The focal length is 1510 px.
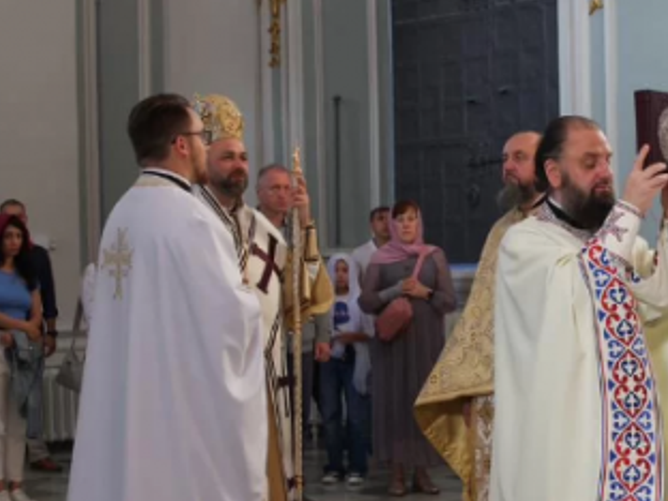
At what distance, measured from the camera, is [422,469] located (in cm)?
886

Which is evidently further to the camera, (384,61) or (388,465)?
(384,61)

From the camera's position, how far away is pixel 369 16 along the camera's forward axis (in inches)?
495

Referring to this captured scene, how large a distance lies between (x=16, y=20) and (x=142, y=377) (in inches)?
316

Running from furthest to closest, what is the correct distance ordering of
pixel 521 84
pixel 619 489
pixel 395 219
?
pixel 521 84 > pixel 395 219 > pixel 619 489

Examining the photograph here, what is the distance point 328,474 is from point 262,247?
4.67 metres

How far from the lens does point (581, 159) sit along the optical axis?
390 cm

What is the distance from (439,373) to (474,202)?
20.2 feet

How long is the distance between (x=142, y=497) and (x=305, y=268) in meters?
1.57

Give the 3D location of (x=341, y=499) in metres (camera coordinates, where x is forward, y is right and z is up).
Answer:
(8.70, 0.05, -1.43)

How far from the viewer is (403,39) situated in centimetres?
1233

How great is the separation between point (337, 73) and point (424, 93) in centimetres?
86

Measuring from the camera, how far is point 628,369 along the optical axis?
12.4 feet

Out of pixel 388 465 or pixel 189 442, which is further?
pixel 388 465

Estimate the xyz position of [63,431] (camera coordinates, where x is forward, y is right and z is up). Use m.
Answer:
(11.98, -2.06, -1.39)

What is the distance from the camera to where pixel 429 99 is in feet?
39.4

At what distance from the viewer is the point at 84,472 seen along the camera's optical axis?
439cm

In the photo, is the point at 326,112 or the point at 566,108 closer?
the point at 566,108

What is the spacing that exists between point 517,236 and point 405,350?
502cm

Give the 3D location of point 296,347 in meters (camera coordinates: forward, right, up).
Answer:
(5.45, -0.13, -0.35)

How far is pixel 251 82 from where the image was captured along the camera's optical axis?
12684 mm

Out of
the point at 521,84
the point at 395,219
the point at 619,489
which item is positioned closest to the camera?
the point at 619,489

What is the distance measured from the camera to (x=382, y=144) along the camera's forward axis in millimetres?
12501
